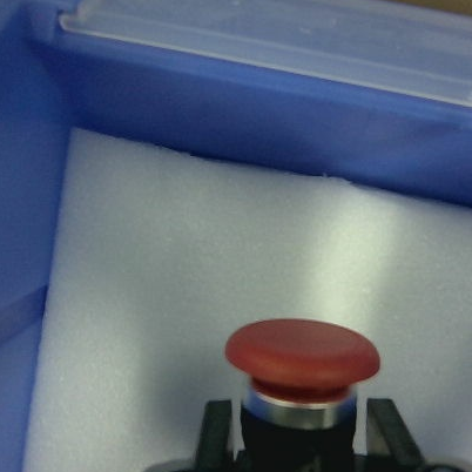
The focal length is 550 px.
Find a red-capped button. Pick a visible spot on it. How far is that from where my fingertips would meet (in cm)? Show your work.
Where the fingertips would meet: at (298, 431), depth ≈ 16.0 cm
Red-capped button: at (296, 358), depth ≈ 13.7 cm
Forward = object depth - fingertip depth = 13.7 - 16.0 = -2.3 cm
Right of the fingertips ≈ -0.2 cm
Down from the fingertips ≈ -2.7 cm
Total distance = √(forward² + right² + down²) = √((-2.3)² + (-0.2)² + (-2.7)²) = 3.6 cm
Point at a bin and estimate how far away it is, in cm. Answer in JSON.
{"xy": [460, 110], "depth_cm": 13.6}
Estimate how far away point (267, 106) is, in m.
0.145
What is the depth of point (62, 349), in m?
0.184
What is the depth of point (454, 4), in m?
0.193
